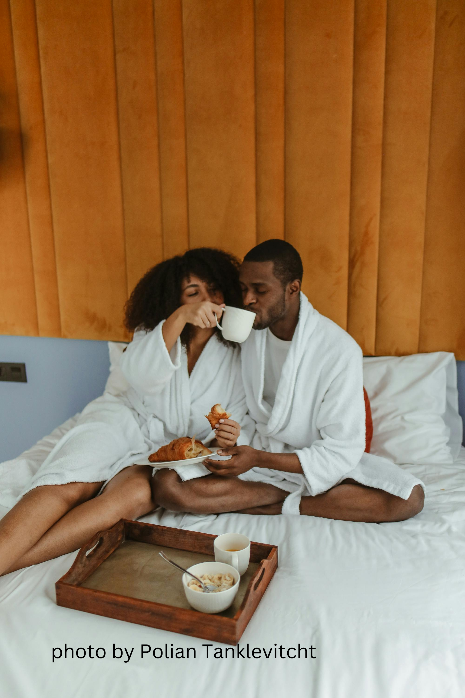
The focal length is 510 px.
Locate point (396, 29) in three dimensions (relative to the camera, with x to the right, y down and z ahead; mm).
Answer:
(560, -1093, 1733)

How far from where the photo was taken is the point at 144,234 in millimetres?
2137

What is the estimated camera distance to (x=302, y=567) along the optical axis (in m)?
1.17

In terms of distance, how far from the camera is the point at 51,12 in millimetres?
2070

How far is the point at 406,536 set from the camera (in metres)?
1.30

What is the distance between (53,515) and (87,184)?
4.66 feet

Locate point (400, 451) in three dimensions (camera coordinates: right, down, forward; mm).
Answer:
(571, 349, 1729)

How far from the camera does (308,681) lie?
0.87 metres

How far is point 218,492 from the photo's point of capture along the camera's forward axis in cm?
146

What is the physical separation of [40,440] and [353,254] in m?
1.46

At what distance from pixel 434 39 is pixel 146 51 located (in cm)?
107

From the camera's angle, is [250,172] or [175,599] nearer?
[175,599]

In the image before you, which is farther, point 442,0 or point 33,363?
point 33,363

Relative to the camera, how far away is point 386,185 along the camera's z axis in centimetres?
184

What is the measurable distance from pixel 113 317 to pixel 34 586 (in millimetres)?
1302

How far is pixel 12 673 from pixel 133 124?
189 cm

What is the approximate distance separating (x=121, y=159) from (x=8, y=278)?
77 centimetres

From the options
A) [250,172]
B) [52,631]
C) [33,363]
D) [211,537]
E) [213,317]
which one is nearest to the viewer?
[52,631]

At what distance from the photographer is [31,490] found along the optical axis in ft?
4.58

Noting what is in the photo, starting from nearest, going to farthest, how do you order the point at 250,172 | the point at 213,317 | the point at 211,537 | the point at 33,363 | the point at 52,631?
the point at 52,631, the point at 211,537, the point at 213,317, the point at 250,172, the point at 33,363

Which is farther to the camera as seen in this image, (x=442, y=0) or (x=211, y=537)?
(x=442, y=0)

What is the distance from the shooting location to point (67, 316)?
229cm

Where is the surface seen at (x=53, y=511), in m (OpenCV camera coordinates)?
(-0.47, 0.43, 1.34)
